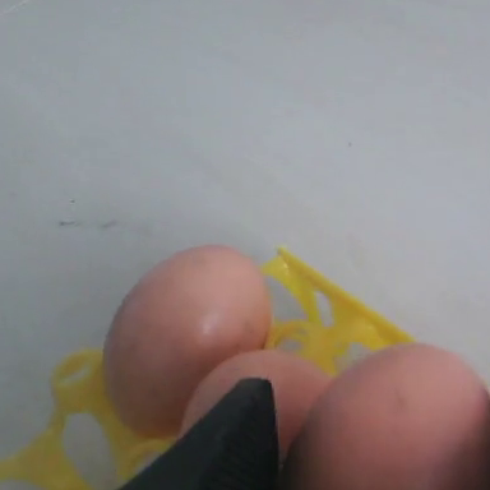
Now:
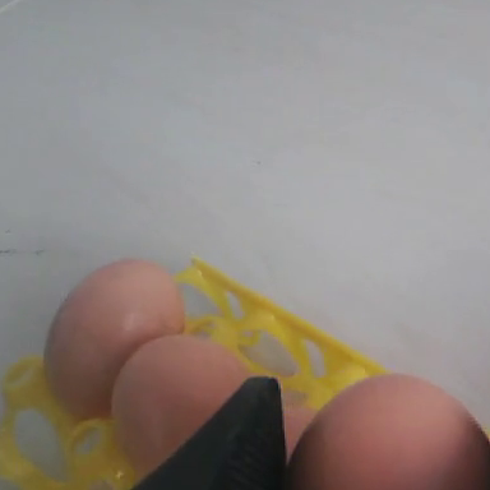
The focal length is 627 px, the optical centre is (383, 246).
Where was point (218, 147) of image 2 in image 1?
[306, 125]
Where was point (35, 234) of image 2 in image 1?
[103, 206]
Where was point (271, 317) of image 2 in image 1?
[371, 328]
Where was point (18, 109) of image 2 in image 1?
[95, 72]
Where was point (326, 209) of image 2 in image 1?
[428, 203]
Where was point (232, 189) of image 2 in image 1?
[320, 173]
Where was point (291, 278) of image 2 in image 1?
[386, 281]
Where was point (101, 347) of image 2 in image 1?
[174, 352]
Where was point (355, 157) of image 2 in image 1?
[463, 146]
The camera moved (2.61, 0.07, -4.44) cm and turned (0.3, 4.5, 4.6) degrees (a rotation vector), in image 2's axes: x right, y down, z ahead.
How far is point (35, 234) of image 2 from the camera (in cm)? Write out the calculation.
Match in image 1: (103, 206)
Lens distortion: small
Without the rotation = (103, 206) rotated by (-0.3, -4.5, -4.6) degrees = (39, 233)
Disparity in x = 39 − 35 = 4 px, too small to triangulate
Depth ≈ 36.6 cm
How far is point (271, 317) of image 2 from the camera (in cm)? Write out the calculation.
Match in image 1: (371, 328)
Lens distortion: small
Without the rotation = (371, 328) rotated by (-0.3, -4.5, -4.6) degrees = (328, 334)
Disparity in x = 328 − 271 = 57 px
Pixels from centre = 328 − 383 = -55 px
Depth = (focal length × move right − pixels from centre × move ahead) / disparity = (627 × 2.61 − (-55) × (-4.44)) / 57 = (1636.47 − 244.2) / 57 = 1392.27 / 57 = 24.4 cm
